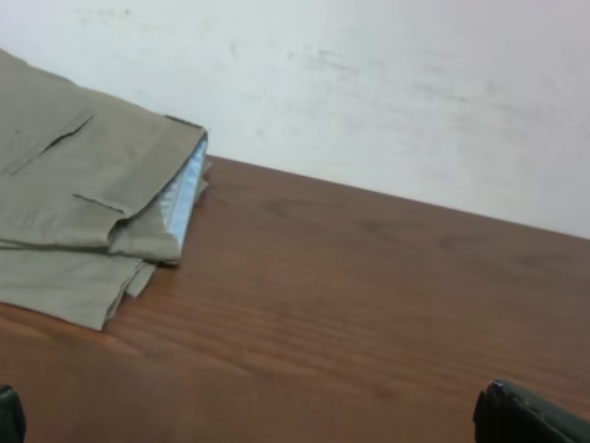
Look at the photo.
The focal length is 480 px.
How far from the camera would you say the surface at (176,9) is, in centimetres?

about 51.7 cm

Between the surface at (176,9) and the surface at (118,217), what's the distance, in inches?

about 10.8 in

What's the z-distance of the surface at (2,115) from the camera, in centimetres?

about 42.7 cm

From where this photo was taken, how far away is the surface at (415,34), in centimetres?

about 54.6 cm

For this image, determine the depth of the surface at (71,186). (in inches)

about 15.1 in

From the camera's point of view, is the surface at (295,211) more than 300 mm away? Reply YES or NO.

YES

